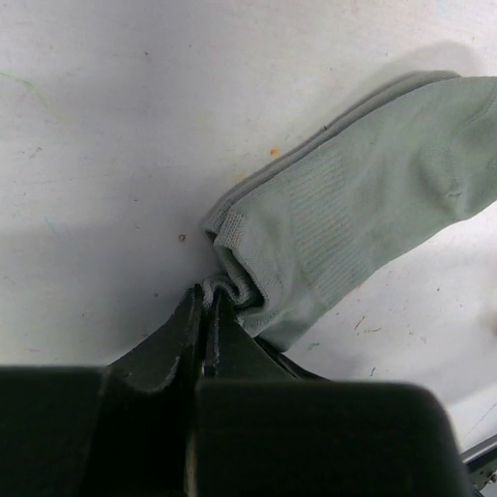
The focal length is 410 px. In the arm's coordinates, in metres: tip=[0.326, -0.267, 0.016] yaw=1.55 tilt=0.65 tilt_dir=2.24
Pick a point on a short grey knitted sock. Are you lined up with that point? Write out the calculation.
Short grey knitted sock: pixel (374, 197)
Where the gripper would land if lowered vertically: (202, 291)
Offset right in the image ≈ 0.075 m
Offset up in the image ≈ 0.029 m
Image right, in the arm's axes = (cos(yaw), sin(yaw)) = (cos(1.55), sin(1.55)) = (0.021, 1.000)
Image up, in the arm's axes = (-sin(yaw), cos(yaw)) = (-1.000, 0.021)
Move = offset right · image right + offset up · image up = 0.075 · (0.021, 1.000) + 0.029 · (-1.000, 0.021) = (-0.027, 0.076) m
New position = tip + move = (0.326, -0.267) + (-0.027, 0.076) = (0.299, -0.191) m
Distance to move = √((-0.027)² + 0.076²) = 0.081 m
Lined up (within 0.02 m)? 0.081 ≥ 0.02, so no
